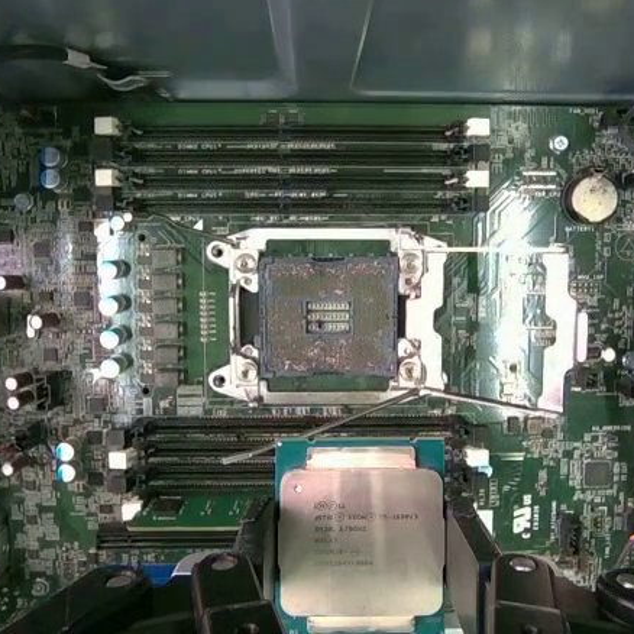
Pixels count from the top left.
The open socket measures 86mm across.
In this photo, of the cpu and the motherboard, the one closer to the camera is the cpu.
